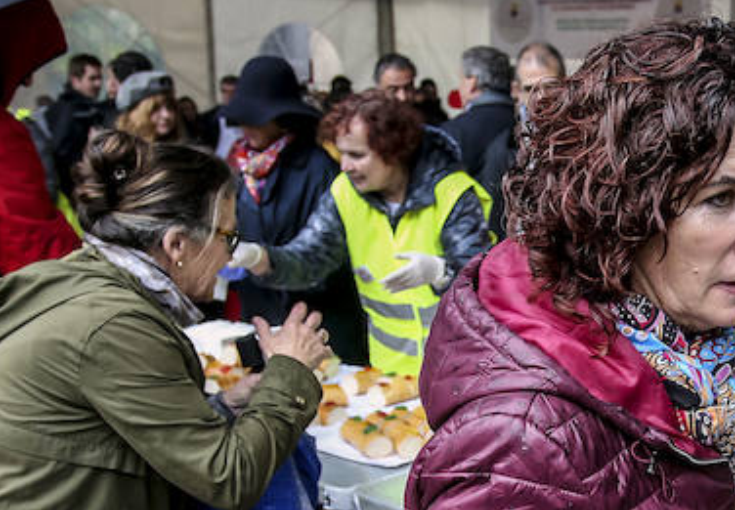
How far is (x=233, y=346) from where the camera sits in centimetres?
379

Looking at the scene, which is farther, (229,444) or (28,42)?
(28,42)

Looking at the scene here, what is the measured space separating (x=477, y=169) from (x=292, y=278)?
4.42 feet

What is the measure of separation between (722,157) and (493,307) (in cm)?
33

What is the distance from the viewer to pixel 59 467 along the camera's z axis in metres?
2.14

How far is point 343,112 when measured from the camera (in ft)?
14.2

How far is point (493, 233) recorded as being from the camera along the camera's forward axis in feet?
14.9

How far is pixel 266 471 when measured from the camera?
2.25 m

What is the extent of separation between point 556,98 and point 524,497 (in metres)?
0.51

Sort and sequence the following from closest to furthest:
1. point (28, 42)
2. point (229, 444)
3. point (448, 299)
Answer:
point (448, 299), point (229, 444), point (28, 42)

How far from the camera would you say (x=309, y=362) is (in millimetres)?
2628

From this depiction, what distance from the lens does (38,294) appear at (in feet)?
7.24

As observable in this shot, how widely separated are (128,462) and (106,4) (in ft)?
31.9

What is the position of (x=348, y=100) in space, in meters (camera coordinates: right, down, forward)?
(-0.06, -0.60, 4.33)

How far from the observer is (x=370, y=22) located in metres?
13.5

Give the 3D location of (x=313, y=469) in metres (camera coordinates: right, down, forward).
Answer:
(-0.13, 0.53, 2.64)

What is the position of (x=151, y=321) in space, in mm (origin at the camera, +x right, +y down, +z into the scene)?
(-411, 133, 2162)

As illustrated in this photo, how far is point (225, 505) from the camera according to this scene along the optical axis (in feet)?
7.18

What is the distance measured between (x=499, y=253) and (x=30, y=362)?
1085mm

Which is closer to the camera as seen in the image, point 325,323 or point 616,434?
point 616,434

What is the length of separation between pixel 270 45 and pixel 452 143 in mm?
8680

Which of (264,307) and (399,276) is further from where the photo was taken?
(264,307)

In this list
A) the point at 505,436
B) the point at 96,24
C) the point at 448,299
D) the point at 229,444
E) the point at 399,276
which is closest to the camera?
the point at 505,436
